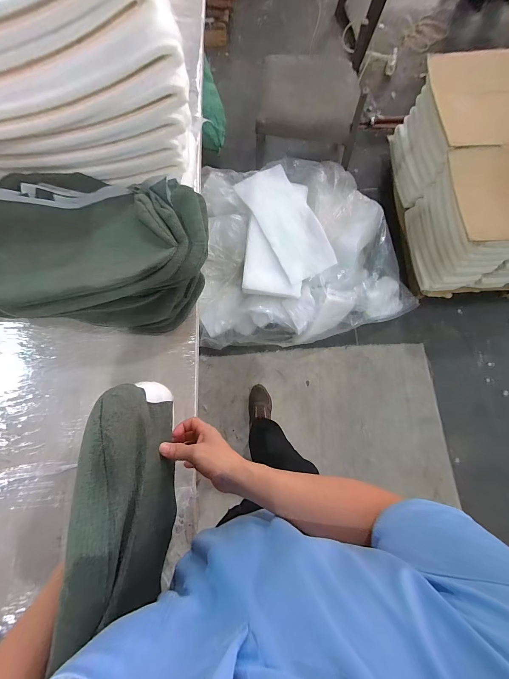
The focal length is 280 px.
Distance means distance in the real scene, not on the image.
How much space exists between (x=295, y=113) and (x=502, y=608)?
1.574 m

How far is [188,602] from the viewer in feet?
0.849

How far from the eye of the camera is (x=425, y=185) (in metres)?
1.329

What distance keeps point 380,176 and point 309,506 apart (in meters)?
1.991

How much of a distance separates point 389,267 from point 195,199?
1.157 metres

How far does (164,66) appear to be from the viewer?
504mm

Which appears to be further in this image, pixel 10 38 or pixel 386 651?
pixel 10 38

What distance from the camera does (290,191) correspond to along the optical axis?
1.254 metres

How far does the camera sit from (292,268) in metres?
1.246

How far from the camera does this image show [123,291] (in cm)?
56.8

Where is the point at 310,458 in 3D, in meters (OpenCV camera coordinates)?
(0.263, 0.556, 1.290)

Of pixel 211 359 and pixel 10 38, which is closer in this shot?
pixel 10 38

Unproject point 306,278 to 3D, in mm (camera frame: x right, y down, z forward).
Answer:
(243, -284, 1288)

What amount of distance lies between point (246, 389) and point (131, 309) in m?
0.874

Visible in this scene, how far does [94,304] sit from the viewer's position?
57.5 cm

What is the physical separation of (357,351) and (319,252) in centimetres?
55.2

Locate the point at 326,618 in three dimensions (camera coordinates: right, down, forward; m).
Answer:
(0.052, 0.201, 0.198)

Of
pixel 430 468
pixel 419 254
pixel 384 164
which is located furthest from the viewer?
pixel 384 164

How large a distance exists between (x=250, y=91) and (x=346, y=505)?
238.3cm

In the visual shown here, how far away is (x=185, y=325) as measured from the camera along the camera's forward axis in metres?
0.700

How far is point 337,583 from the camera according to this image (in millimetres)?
226

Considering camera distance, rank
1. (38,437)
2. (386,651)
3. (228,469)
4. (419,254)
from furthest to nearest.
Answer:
(419,254), (38,437), (228,469), (386,651)
